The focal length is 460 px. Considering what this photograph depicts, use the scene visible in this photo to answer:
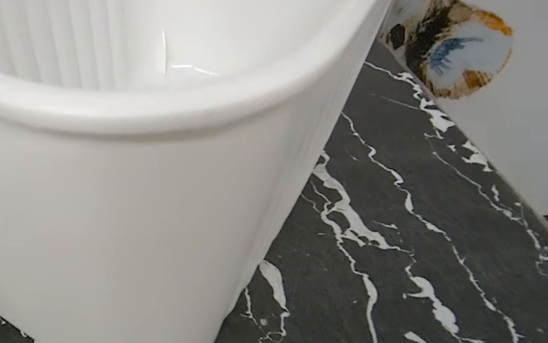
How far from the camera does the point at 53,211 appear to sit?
0.082 metres

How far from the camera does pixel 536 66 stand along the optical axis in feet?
1.224

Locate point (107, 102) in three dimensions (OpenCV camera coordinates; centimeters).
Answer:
(-2.4, -0.9, 6.4)

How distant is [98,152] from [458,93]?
0.399 metres

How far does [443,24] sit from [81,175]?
417 mm

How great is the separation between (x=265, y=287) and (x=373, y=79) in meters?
0.198

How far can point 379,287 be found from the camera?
236 mm

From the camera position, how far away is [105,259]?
92 mm

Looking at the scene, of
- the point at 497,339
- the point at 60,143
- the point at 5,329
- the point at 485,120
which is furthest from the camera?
the point at 485,120

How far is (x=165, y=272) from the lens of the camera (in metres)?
0.102

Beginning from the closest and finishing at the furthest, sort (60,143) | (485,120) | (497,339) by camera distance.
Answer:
(60,143)
(497,339)
(485,120)

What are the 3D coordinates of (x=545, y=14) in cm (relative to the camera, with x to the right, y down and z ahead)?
(15.9, -8.7, 36.6)

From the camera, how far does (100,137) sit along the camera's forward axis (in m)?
0.068

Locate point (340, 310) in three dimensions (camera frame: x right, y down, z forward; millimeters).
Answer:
(28, 60, 221)

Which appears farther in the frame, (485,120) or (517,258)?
(485,120)

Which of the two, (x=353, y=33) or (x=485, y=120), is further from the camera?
(x=485, y=120)

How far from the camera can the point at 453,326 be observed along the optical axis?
22.9cm

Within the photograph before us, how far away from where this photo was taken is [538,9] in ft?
1.215

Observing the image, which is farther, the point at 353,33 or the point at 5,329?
the point at 5,329

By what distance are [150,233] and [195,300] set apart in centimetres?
4.5

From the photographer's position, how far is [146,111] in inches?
2.56

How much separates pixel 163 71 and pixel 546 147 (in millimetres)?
254

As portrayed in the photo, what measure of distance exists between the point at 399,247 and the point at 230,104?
0.204m
